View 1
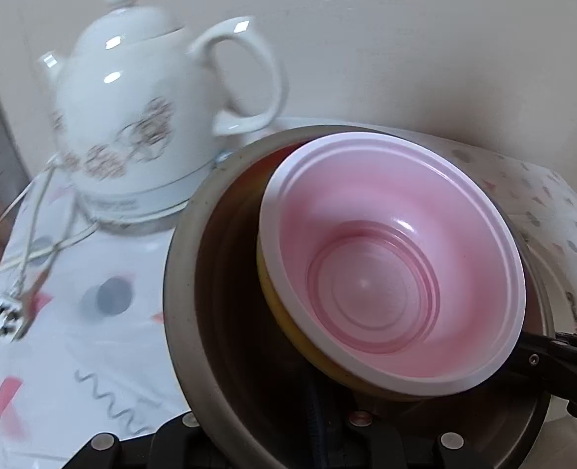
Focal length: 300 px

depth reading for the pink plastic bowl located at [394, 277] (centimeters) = 13.9
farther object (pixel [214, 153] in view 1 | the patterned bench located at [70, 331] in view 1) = pixel [214, 153] in view 1
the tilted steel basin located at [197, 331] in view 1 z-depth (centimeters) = 8.4
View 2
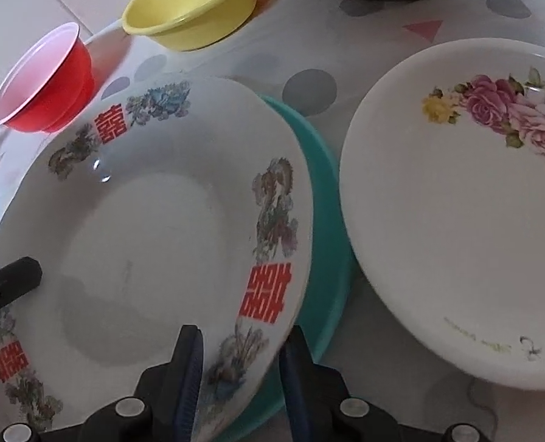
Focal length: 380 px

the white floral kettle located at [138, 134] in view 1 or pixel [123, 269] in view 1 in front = white floral kettle located at [138, 134] in view 1
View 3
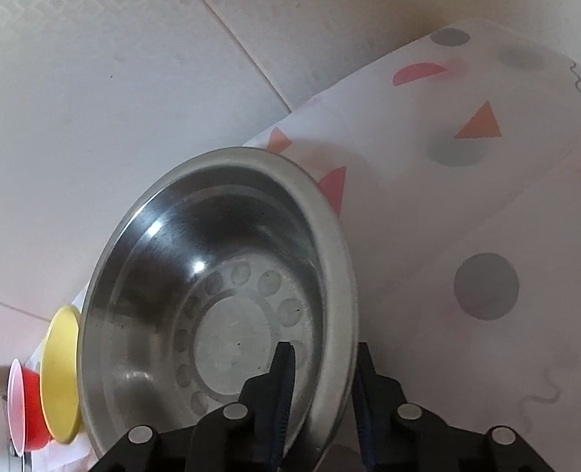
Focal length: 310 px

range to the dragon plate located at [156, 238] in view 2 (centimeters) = 18.2
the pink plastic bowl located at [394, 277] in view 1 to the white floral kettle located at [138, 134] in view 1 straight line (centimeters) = 17.5
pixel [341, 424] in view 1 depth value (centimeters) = 7.0
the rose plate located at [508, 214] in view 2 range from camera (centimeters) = 13.6
